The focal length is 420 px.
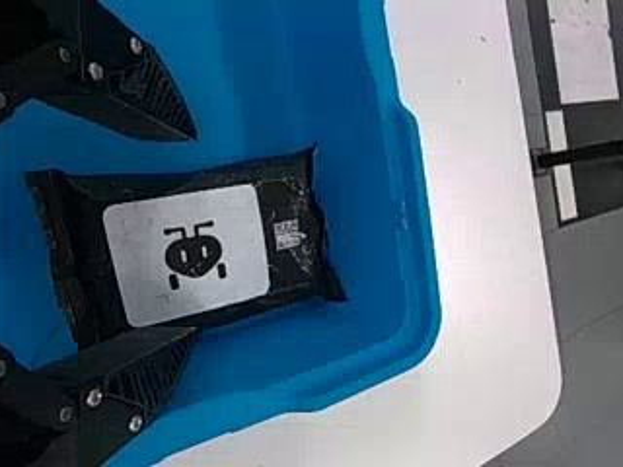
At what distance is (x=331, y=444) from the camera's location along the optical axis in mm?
261

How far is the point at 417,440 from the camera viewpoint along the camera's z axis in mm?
289

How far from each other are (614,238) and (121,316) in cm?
204.7

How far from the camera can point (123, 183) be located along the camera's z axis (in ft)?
0.61

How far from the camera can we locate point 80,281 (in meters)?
0.18

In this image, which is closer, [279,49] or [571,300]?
[279,49]

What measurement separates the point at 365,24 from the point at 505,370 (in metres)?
0.28

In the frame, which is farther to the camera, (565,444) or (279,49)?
(565,444)

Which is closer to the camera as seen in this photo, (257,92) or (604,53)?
(257,92)

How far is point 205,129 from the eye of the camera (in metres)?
0.23

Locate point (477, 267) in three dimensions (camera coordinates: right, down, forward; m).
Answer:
(0.127, 0.026, 0.314)

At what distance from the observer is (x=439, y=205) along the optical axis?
0.30 metres

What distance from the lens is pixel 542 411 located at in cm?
34.4

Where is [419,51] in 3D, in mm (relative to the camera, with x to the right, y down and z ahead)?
(76, -129, 292)

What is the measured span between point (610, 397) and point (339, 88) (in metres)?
2.06

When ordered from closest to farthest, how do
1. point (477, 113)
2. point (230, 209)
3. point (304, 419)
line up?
1. point (230, 209)
2. point (304, 419)
3. point (477, 113)

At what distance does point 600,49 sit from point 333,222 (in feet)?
6.66

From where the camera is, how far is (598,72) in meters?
1.67

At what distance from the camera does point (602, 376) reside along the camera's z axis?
1655 mm

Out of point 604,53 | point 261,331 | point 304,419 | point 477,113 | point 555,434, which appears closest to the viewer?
point 261,331

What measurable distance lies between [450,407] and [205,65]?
0.28 meters

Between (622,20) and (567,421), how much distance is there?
67.76 inches

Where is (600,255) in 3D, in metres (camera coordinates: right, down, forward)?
(1.194, 0.093, 1.656)
